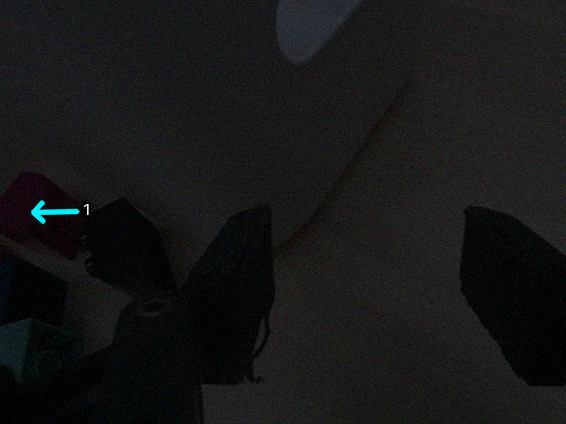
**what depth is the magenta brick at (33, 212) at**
Approx. 181 millimeters

